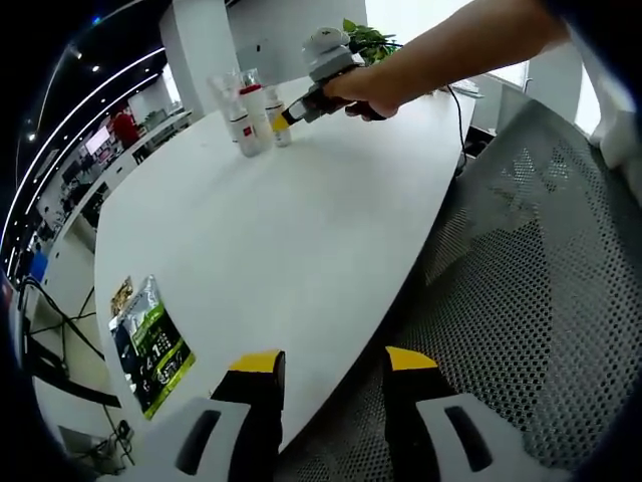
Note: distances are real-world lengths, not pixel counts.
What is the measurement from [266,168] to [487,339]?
1.141ft

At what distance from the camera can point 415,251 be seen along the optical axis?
18.8 cm

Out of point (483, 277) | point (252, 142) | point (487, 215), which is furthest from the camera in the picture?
point (252, 142)

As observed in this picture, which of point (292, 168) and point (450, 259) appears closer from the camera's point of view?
point (450, 259)

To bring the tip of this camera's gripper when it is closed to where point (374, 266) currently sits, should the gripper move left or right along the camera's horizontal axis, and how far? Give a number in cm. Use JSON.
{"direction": "right", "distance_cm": 4.1}

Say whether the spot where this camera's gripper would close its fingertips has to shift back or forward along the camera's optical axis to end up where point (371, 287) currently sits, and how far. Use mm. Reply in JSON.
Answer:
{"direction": "forward", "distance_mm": 49}

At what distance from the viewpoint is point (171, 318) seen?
0.171 meters

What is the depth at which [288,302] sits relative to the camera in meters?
0.173

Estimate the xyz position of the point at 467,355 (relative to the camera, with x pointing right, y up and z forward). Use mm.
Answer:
(87, -65, 103)

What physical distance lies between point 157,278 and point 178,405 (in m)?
0.161

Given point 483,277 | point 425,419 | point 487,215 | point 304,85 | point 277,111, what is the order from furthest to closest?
point 304,85 > point 277,111 > point 487,215 > point 483,277 > point 425,419

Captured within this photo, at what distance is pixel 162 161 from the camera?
50.3 cm

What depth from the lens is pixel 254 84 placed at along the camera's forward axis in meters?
0.281

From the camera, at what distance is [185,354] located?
5.84 inches

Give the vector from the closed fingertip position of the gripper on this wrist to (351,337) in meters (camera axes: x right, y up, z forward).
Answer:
(0.018, -0.012, 0.026)

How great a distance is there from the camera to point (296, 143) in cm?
35.2

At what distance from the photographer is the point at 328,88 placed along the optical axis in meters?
0.211

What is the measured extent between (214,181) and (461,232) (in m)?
0.376

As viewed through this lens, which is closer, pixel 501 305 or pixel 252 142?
pixel 501 305

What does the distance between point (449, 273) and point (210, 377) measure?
0.227m

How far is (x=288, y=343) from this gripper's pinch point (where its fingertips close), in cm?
4.6

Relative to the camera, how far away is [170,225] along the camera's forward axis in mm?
265

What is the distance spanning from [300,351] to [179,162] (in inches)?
23.16

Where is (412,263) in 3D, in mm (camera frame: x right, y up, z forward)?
(74, -9, 181)

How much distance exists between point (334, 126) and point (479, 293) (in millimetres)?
404

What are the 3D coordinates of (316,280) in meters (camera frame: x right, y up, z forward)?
(-0.012, -0.023, 0.183)

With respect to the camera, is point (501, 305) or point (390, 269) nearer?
point (501, 305)
